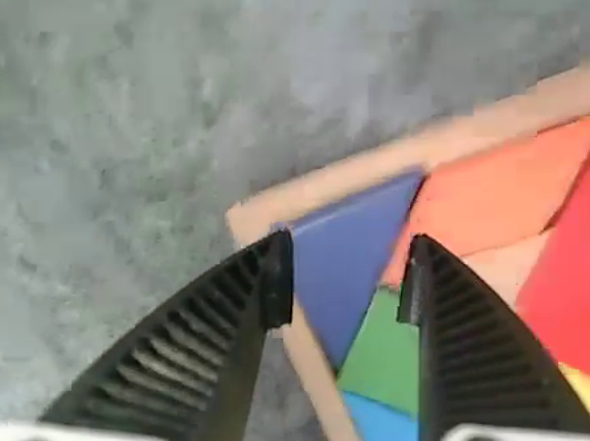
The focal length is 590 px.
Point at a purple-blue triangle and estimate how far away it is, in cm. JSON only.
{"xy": [344, 243], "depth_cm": 17.7}
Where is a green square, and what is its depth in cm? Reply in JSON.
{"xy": [380, 370], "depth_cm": 18.4}
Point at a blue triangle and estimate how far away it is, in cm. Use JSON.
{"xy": [388, 432], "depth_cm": 18.9}
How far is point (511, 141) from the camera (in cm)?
16.1
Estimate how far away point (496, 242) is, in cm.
16.6
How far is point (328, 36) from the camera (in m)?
0.169
